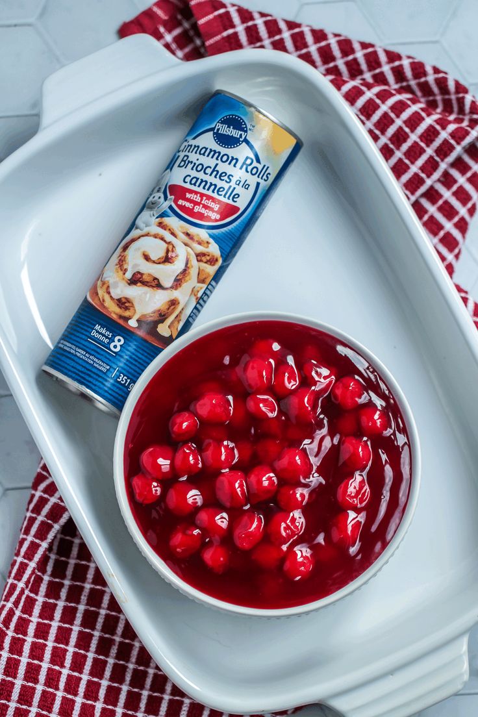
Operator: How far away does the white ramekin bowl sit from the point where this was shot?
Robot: 57.6 cm
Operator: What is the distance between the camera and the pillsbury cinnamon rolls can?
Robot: 60.9 cm
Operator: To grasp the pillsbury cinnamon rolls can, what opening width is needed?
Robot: 6.2 cm
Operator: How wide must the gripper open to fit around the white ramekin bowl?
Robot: 17.5 cm
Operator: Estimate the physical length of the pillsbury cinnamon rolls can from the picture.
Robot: 20.1 cm
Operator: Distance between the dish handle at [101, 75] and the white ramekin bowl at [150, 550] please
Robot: 29.7 cm
